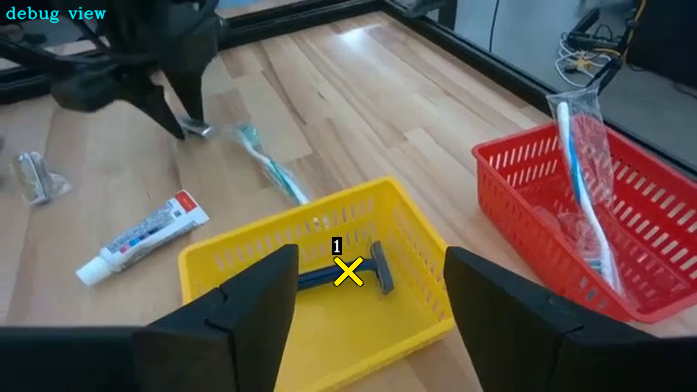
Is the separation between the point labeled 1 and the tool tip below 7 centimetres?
no
